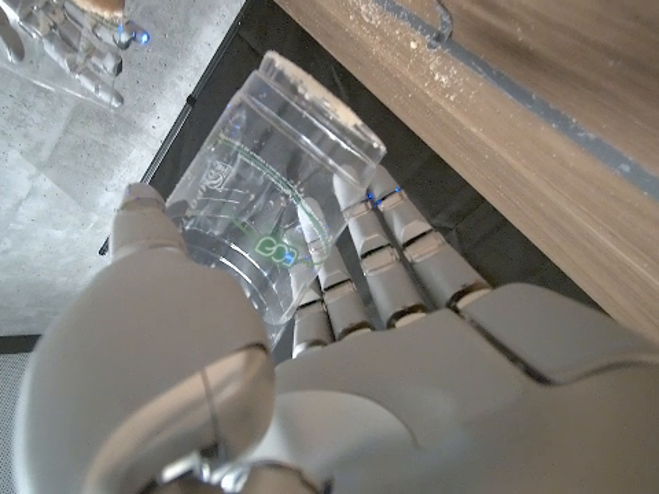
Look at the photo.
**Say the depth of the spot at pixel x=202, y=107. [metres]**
0.873 m

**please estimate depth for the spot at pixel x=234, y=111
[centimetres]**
11.5 cm

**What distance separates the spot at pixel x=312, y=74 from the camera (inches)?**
26.4 in

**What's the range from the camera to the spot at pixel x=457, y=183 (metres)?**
0.476 m

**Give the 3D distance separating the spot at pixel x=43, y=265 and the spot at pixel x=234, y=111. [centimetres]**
139.4 cm

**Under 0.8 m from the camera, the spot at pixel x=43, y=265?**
no

